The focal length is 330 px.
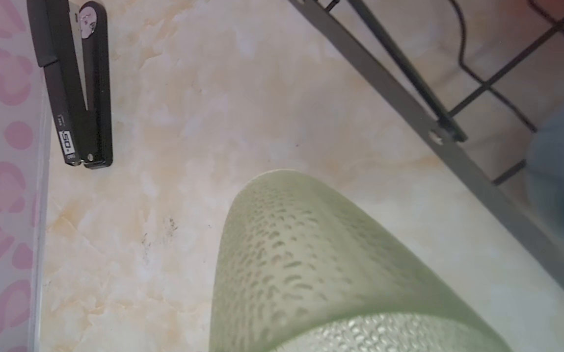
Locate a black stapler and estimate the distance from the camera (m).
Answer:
[74,75], 0.260 m

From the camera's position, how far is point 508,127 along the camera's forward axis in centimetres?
19.1

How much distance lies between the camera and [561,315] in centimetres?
20.0

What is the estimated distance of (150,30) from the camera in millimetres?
281

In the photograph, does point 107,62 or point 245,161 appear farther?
point 107,62

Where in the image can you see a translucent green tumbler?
[339, 289]

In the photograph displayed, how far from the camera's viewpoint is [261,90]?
0.250 meters

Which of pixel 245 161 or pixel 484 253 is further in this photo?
pixel 245 161

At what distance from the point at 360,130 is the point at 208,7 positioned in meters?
0.153

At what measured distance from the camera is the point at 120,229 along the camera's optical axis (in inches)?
11.14

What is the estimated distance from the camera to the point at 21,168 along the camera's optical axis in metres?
0.358

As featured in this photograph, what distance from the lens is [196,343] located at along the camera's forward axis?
25.6 cm

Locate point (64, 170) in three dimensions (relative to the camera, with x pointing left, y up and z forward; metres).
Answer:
(0.228, 0.006, 0.306)

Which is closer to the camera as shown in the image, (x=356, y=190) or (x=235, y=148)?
(x=356, y=190)

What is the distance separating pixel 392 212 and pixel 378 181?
19 millimetres

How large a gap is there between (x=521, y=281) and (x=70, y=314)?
36.0cm

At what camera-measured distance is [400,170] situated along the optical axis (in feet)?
0.729

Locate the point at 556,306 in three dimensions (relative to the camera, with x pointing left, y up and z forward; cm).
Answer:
(-13.5, -6.3, 20.0)

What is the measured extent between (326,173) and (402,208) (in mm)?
49
